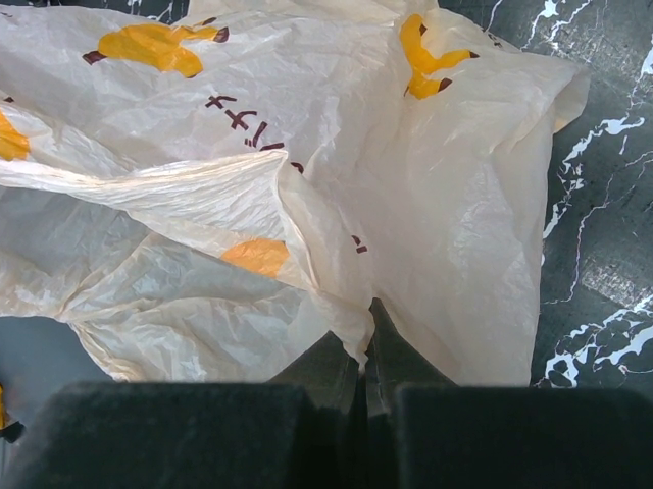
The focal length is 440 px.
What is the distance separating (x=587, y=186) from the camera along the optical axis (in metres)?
0.266

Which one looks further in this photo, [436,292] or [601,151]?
[601,151]

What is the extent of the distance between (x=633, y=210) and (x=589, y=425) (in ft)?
0.938

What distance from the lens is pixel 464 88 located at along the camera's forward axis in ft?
0.660

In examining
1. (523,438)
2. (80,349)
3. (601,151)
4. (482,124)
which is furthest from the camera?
(80,349)

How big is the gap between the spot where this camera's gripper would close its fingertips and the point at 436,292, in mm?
34

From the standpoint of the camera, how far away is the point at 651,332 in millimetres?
268

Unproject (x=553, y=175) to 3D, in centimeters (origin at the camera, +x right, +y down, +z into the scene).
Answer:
(14.8, -4.5, 27.4)

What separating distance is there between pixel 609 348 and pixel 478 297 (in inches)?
7.21

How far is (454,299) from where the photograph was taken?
0.167 meters

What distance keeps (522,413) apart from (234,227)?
10.2 cm

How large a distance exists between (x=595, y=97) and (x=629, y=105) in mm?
19

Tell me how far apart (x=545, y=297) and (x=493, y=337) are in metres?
0.155

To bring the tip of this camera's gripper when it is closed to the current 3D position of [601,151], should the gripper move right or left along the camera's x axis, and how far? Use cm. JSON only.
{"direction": "right", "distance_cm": 15.7}

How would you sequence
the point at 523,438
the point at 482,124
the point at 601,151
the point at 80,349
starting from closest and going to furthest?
the point at 523,438, the point at 482,124, the point at 601,151, the point at 80,349

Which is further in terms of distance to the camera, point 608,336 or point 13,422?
point 13,422

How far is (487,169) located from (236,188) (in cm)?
11.1

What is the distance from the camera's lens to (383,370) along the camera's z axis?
85 mm

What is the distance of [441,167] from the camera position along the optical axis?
7.26 inches

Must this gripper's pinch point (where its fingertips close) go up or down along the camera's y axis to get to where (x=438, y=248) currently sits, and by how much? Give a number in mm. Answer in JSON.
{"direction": "up", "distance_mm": 19}

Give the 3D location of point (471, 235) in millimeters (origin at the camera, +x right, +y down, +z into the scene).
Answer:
(59, -3, 174)

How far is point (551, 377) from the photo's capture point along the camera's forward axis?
308 millimetres

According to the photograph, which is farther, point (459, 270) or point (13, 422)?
point (13, 422)

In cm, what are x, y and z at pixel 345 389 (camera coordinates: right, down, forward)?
(0.3, 2.5, 7.5)

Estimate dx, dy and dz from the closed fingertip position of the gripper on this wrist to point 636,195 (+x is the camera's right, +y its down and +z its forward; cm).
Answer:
(17.8, -5.1, 10.5)

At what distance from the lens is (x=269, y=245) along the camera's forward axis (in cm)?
12.2

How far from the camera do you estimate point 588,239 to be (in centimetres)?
27.4
